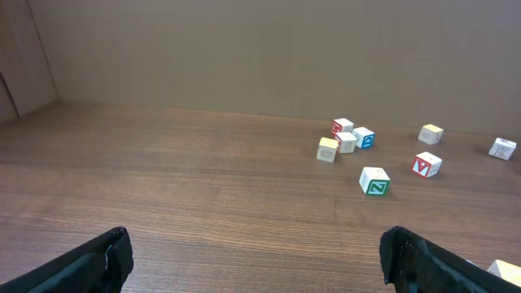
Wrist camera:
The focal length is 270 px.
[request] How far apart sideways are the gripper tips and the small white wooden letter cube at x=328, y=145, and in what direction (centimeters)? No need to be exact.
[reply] About 12 centimeters right.
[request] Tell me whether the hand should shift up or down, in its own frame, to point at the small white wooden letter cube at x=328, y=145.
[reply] It's down.
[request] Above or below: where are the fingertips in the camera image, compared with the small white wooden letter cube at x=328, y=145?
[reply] In the camera image, the fingertips are below the small white wooden letter cube at x=328, y=145.
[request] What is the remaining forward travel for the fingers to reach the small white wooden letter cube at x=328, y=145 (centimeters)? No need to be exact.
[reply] I'd say 34 centimeters.
